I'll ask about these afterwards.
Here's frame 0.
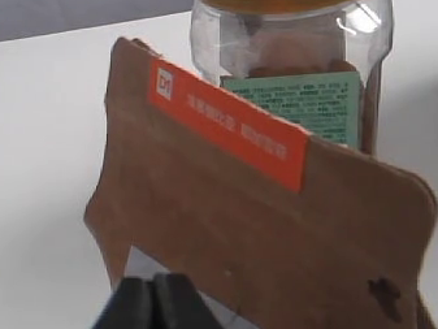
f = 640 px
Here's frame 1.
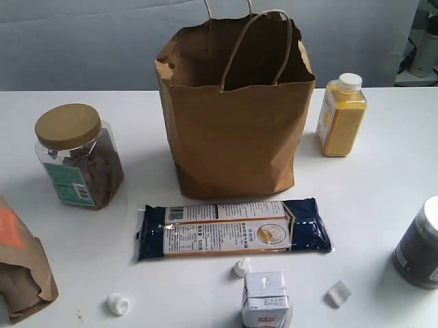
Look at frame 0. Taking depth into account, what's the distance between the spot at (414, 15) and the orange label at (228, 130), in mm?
452
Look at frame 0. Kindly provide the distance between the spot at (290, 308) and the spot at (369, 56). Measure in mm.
140
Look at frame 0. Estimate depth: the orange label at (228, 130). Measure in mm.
172
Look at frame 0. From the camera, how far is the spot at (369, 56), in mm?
282
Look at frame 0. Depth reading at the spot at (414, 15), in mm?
576
